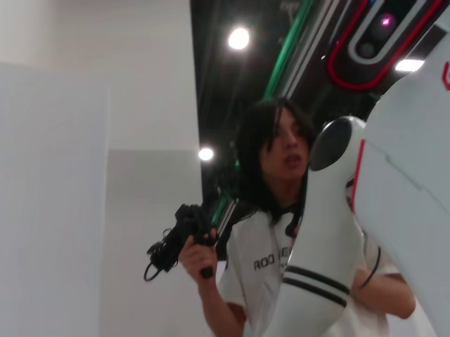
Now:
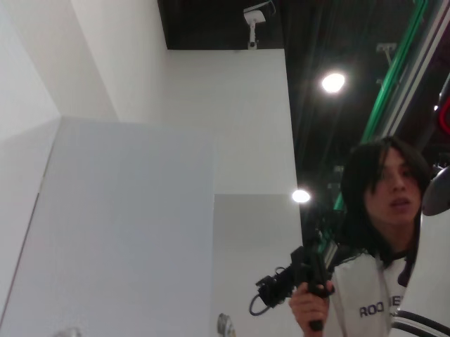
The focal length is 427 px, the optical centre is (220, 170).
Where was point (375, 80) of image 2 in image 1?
[277, 40]
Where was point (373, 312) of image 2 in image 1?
[265, 264]
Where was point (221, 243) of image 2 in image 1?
[121, 200]
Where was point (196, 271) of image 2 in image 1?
[86, 231]
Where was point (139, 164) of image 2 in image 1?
[19, 114]
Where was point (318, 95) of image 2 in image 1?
[224, 51]
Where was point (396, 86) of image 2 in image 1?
[296, 47]
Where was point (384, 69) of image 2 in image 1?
[286, 28]
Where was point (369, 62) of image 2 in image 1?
[272, 21]
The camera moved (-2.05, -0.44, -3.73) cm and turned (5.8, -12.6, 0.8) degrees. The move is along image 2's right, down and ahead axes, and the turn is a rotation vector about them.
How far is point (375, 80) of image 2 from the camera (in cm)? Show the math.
Same point in image 1: (277, 40)
Lens distortion: small
With the camera's turn undone = (277, 40) rotated by (-5.8, 12.6, -0.8) degrees = (373, 79)
Parallax in x = 373 - 375 = -2 px, too small to triangulate
Estimated depth ≈ 376.1 cm
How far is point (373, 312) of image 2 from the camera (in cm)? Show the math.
Same point in image 1: (265, 264)
Lens distortion: small
With the camera's turn undone = (265, 264) rotated by (-5.8, 12.6, -0.8) degrees = (369, 315)
Parallax in x = 369 - 373 = -4 px, too small to triangulate
Estimated depth ≈ 95.4 cm
